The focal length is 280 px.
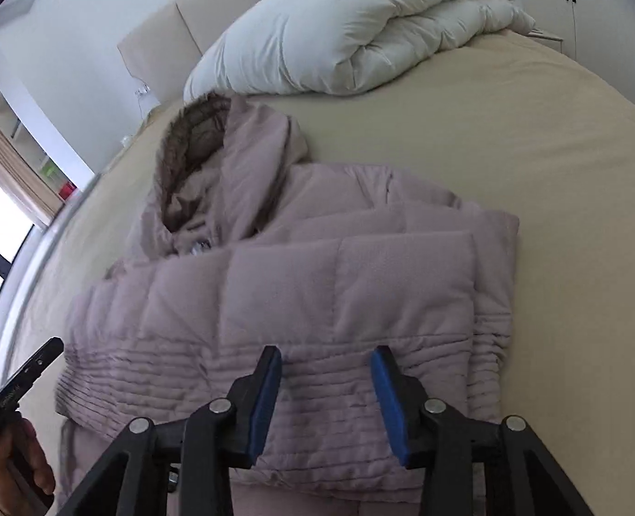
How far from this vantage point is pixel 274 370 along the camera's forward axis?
10.2 cm

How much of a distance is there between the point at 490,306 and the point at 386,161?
0.668 ft

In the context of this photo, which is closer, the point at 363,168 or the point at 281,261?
the point at 281,261

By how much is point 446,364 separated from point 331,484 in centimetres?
7.2

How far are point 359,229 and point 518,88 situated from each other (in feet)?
1.333

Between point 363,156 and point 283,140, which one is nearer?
point 283,140

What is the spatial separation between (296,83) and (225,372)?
0.490 metres

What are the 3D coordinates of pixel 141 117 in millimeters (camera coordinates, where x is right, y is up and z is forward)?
(-1189, 978, 1459)

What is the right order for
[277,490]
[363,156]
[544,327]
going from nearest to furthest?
[277,490], [544,327], [363,156]

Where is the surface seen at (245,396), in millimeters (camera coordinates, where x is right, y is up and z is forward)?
(-23, -44, 80)

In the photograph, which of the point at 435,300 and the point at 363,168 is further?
the point at 363,168

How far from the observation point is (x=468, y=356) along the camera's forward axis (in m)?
0.103

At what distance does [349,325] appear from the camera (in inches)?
4.68

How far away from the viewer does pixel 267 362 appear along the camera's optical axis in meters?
0.102

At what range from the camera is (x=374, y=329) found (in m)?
0.116

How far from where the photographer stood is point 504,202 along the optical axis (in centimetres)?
19.5

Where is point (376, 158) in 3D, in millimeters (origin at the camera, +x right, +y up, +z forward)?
(62, 108, 287)

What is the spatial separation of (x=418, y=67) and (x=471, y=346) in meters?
0.526

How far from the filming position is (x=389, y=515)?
8.6 cm

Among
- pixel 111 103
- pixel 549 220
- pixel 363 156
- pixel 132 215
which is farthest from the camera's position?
pixel 111 103

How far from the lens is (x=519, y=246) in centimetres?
16.9

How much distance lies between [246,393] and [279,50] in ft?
1.707

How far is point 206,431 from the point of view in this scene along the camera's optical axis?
6.0cm
